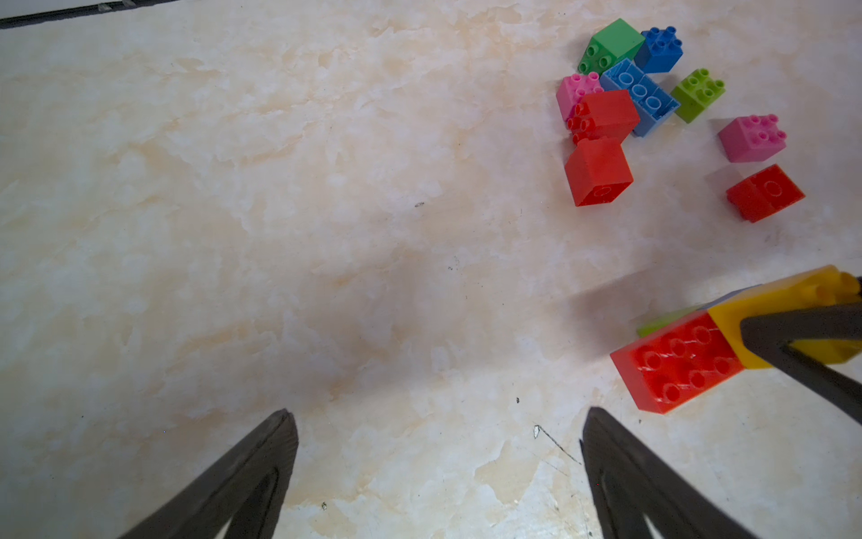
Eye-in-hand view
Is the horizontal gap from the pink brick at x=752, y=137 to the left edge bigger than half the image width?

yes

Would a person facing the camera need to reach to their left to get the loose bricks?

yes

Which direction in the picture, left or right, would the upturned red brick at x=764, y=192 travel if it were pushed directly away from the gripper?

right

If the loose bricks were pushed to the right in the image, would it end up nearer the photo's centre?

no

